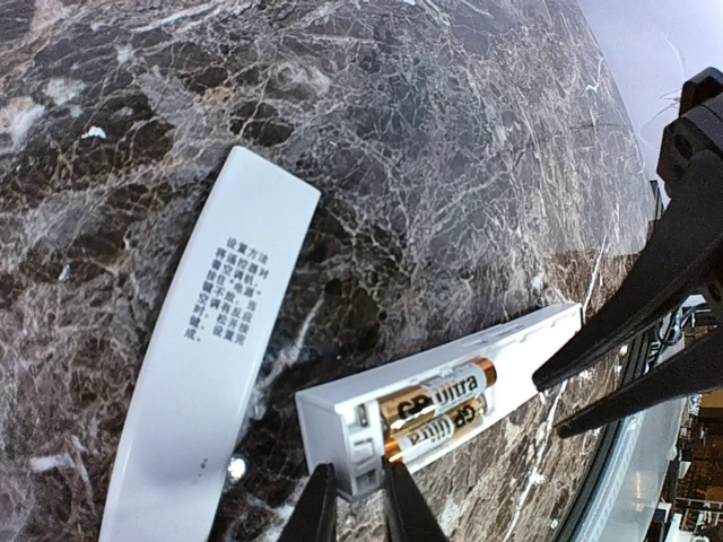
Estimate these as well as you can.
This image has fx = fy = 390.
What's the camera's distance to pixel (638,351)?
a. 0.329 m
b. 0.192 m
Answer:
a.
At what distance from the camera does pixel (397,92) appear?
a. 0.203 m
b. 0.294 m
c. 0.141 m
Answer:
c.
How far into the scene is pixel (193,344), counting from the camera?
a. 0.164 m
b. 0.086 m
c. 0.312 m
Answer:
b.
Distance of pixel (31,342) relative to pixel (191,235)?
a. 0.096 m
b. 0.048 m
c. 0.190 m
Answer:
b.
How far is it from pixel (193,344) over to pixel (88,374)?
a. 0.006 m
b. 0.013 m
c. 0.027 m
d. 0.003 m
Answer:
c.
Tell me how far it is between pixel (190,518) and pixel (638,351).
a. 0.427 m
b. 0.759 m
Answer:
a.
